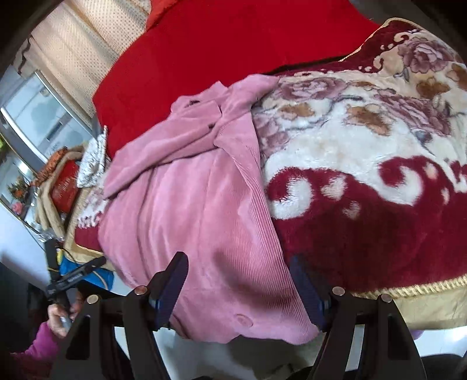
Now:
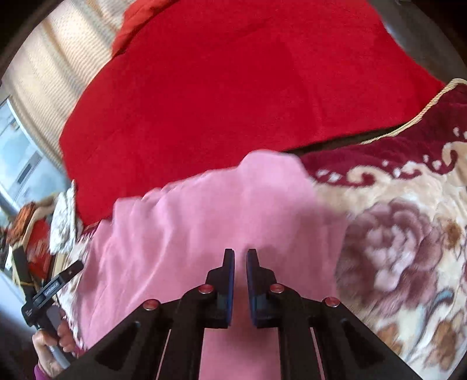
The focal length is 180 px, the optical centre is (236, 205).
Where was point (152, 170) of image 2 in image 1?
hidden
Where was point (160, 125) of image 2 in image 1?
[185, 72]
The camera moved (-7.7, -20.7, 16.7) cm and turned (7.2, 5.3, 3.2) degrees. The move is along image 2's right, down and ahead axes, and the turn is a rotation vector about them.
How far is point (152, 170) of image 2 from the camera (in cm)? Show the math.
In image 1: hidden, so can't triangulate
Depth by eye ≈ 39.0 cm
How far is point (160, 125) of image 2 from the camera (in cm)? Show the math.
In image 1: (185, 72)
Lens distortion: too large to triangulate
Depth by eye ≈ 34.9 cm
